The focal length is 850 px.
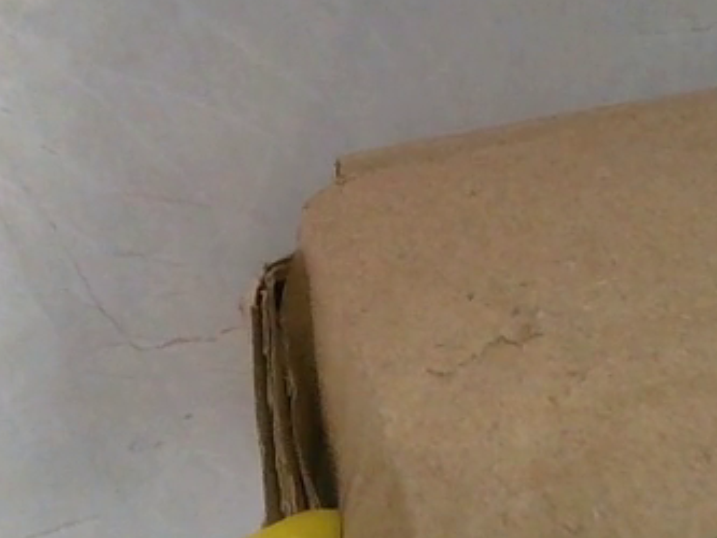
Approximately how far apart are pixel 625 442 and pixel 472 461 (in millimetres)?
13

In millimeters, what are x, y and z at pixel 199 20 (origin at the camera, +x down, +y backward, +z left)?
(-71, -239, 46)

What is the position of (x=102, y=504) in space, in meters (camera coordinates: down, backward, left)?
(0.067, -0.242, 0.073)

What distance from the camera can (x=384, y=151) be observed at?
99 mm

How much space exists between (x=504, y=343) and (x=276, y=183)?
177mm

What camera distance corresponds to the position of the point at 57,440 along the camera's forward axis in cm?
23.8

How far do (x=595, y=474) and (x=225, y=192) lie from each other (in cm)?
18.9

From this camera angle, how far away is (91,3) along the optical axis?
0.23 m

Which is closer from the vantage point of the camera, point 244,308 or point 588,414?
point 588,414

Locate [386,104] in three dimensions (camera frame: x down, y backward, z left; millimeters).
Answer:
(-50, -254, -8)

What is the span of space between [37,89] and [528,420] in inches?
7.86

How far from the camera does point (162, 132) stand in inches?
9.41

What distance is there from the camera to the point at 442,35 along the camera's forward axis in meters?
0.26

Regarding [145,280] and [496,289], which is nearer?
[496,289]

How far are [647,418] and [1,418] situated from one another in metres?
0.21

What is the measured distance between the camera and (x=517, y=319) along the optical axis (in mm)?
79

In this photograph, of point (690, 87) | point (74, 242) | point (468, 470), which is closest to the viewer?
point (468, 470)

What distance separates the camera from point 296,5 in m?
0.25

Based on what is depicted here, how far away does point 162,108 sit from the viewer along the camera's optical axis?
23.9cm

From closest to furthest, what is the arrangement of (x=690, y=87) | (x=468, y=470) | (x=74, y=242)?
1. (x=468, y=470)
2. (x=74, y=242)
3. (x=690, y=87)

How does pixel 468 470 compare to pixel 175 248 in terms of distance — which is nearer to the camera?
pixel 468 470

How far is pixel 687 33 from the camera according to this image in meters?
0.28

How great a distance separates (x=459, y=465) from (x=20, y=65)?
20.3 cm
